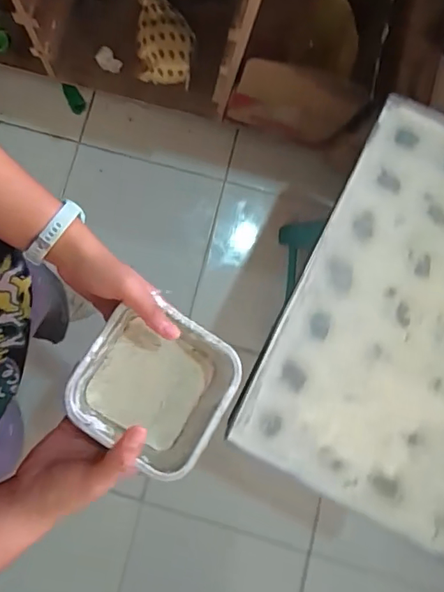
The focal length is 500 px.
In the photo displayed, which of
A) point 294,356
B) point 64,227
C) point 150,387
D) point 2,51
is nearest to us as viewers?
point 64,227

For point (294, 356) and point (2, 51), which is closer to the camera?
point (294, 356)

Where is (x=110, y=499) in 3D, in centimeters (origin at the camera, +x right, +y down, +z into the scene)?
(-26.7, 45.7, 122.3)

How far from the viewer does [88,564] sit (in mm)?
1223

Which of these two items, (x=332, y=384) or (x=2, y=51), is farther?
(x=2, y=51)

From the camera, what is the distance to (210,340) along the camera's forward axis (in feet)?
1.424

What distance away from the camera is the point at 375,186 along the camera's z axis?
32.58 inches

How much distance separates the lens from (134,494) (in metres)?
1.234

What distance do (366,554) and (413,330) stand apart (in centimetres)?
70.4

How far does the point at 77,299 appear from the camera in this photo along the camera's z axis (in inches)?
45.51

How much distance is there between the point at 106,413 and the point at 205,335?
122 millimetres

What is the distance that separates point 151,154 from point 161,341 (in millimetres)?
897

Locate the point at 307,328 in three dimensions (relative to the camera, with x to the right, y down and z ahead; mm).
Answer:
(125, 40, 803)

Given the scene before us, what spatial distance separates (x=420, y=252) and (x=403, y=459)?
31.3 cm

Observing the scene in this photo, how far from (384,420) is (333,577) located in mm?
766

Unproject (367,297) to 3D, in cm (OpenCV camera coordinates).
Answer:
(22.1, -0.7, 82.2)

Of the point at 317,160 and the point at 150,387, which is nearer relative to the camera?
the point at 150,387

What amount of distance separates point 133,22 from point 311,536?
49.77 inches

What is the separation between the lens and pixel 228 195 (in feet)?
4.249

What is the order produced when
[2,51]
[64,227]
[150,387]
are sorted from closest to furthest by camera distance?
[64,227] → [150,387] → [2,51]

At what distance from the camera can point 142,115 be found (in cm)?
122.2

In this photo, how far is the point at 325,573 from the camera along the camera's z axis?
1.415 meters

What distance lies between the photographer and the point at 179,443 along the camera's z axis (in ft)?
1.582
